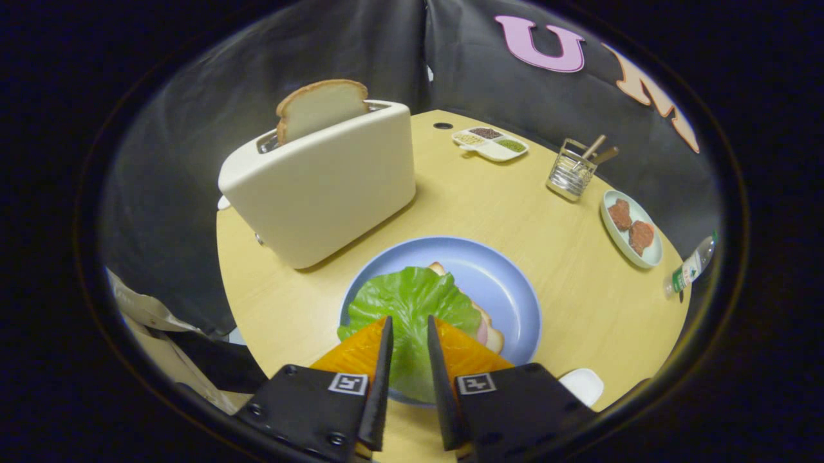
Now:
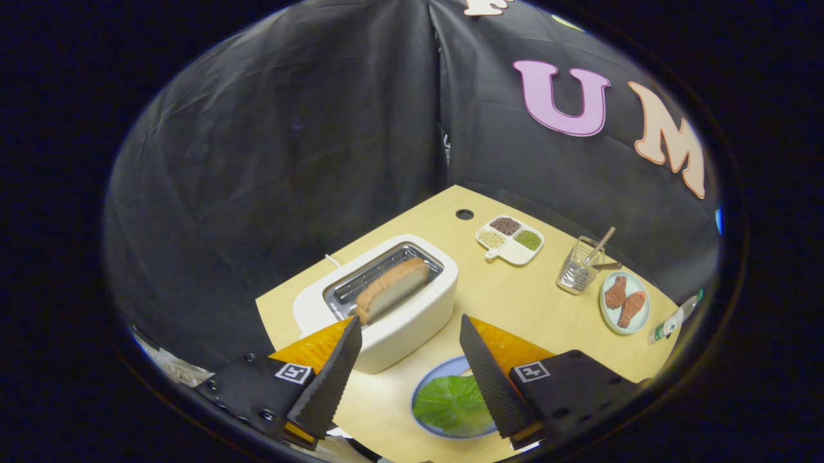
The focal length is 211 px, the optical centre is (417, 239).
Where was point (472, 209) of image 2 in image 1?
[452, 123]
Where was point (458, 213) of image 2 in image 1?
[436, 125]
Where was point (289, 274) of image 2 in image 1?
hidden
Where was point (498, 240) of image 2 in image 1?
[476, 140]
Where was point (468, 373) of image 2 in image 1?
[432, 265]
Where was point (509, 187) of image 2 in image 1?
[494, 112]
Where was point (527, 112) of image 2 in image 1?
[509, 52]
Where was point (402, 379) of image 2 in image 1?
[343, 279]
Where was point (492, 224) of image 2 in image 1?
[471, 130]
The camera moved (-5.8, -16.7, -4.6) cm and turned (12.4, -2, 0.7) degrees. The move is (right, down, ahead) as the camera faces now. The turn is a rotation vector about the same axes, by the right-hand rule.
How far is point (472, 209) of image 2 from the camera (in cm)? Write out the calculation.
Same point in image 1: (452, 123)
Lens distortion: too large to triangulate
Depth by eye ≈ 66.2 cm
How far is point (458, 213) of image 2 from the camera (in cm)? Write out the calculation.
Same point in image 1: (436, 125)
Lens distortion: too large to triangulate
Depth by eye ≈ 65.2 cm
